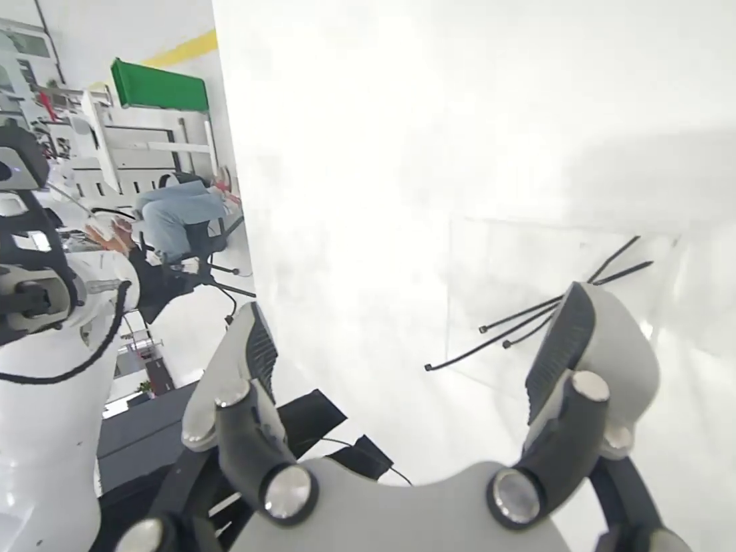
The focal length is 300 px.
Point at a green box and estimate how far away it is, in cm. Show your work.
Location: (158, 86)
Endpoints: (155, 108), (164, 70)
Size in the image = √((164 - 155)² + (108 - 70)²) = 39 px
Actual size ≈ 24.4 cm
Distance from the camera = focal length · actual size / size in the image = 300 · 24.4 / 39 = 187.7 cm
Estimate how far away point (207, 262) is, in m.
2.058
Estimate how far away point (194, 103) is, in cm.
204.5
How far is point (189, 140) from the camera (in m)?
2.523
